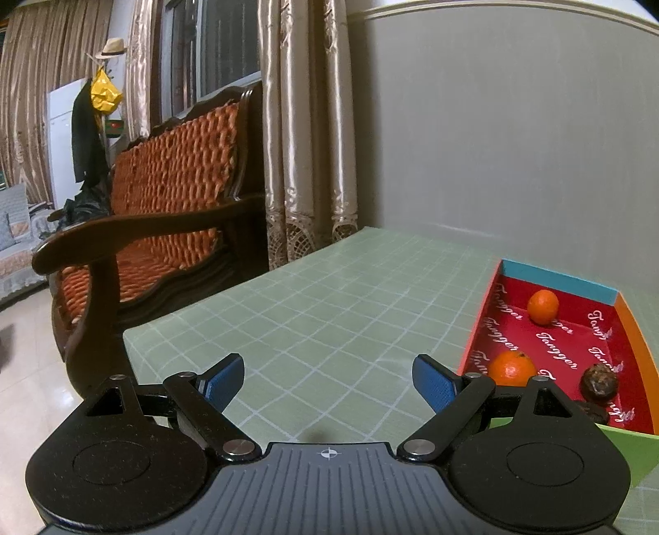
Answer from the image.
Between the spot at pixel 216,423 and the spot at pixel 228,281, the one lying at greater depth is the spot at pixel 228,281.
Seen from the camera, the spot at pixel 198,54 lies at a depth of 1.074 metres.
In this image, the depth of the spot at pixel 399,245 is roughly 0.557 metres.
Out of the spot at pixel 232,155 and the spot at pixel 322,268, the one further from the camera is the spot at pixel 232,155.
The spot at pixel 445,393 sits 0.102 metres from the camera.
distance from the spot at pixel 232,155 to the spot at pixel 228,281 is roughly 0.333 metres
